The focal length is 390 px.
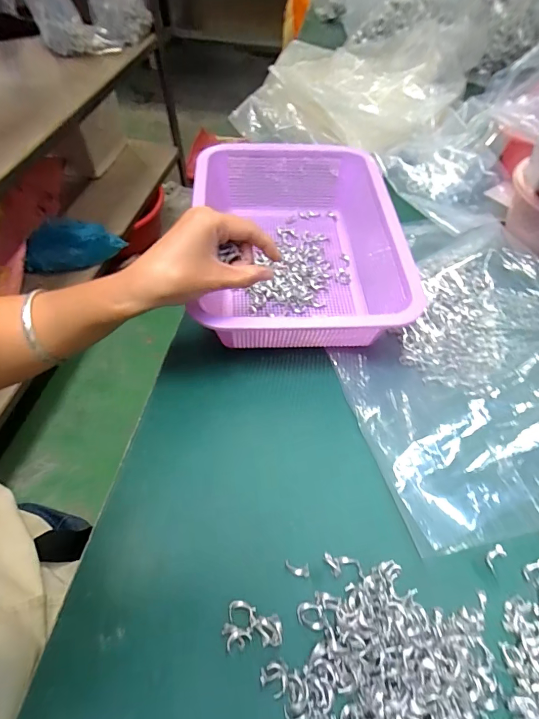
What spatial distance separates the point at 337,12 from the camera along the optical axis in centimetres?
86.6

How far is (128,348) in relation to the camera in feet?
3.94

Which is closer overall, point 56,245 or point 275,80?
point 275,80

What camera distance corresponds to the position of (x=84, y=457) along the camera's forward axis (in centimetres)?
107.5

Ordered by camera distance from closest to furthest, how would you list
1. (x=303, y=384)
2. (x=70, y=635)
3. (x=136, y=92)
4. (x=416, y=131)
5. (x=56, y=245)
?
(x=70, y=635) → (x=303, y=384) → (x=416, y=131) → (x=56, y=245) → (x=136, y=92)

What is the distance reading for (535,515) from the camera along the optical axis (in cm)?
32.2

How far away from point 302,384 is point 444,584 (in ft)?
0.67

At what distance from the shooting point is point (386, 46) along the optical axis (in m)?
0.75

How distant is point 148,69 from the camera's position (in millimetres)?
1903

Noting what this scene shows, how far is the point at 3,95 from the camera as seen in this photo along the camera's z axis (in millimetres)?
975

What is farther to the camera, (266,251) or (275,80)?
(275,80)

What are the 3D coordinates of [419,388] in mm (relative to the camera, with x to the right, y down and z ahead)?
(152, 29, 397)

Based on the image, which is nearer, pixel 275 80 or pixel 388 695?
pixel 388 695

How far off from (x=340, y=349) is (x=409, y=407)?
0.09 metres

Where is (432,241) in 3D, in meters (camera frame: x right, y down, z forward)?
(0.216, -0.156, 0.521)

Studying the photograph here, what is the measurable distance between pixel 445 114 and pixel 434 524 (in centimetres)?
60.6

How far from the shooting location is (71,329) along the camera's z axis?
30.9 centimetres

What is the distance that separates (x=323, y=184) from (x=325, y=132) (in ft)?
0.44

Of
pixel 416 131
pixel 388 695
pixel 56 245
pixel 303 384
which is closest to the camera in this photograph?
pixel 388 695

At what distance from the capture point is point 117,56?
3.227 feet

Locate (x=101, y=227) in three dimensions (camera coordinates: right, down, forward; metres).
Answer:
(-0.490, -0.384, 1.147)

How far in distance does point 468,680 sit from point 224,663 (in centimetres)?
16.3

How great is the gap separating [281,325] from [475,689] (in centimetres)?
28.8
